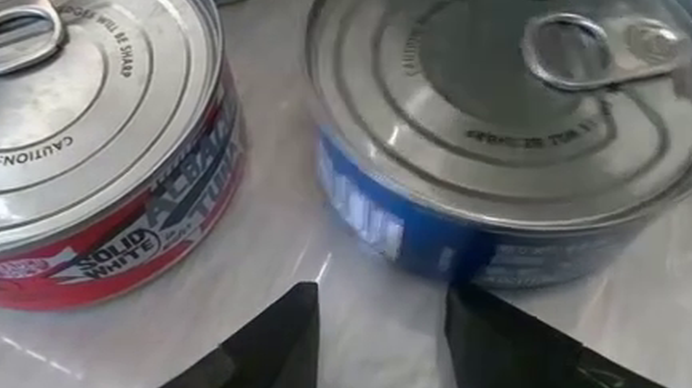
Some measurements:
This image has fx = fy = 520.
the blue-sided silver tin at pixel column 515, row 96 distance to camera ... 94 millimetres
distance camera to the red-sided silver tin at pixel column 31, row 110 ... 99 millimetres
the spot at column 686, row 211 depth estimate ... 122 millimetres
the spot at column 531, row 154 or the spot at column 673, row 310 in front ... the spot at column 531, row 154
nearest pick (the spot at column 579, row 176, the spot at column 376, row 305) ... the spot at column 579, row 176
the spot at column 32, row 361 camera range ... 106 millimetres
